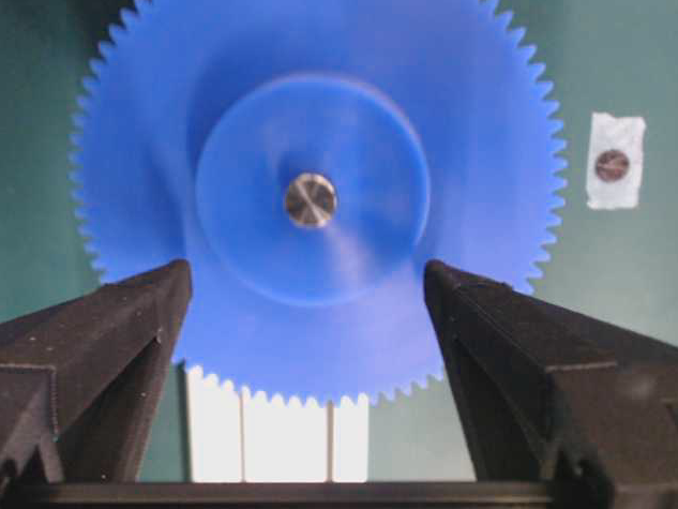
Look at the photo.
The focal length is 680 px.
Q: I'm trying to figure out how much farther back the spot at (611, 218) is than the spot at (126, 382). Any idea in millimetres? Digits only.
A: 91
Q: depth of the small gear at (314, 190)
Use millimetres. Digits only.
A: 153
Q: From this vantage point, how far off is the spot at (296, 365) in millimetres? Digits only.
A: 186
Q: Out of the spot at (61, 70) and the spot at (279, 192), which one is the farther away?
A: spot at (61, 70)
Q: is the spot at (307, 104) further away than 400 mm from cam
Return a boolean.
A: False
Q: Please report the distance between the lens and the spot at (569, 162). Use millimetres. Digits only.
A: 223
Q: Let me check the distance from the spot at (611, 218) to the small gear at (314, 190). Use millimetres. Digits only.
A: 122
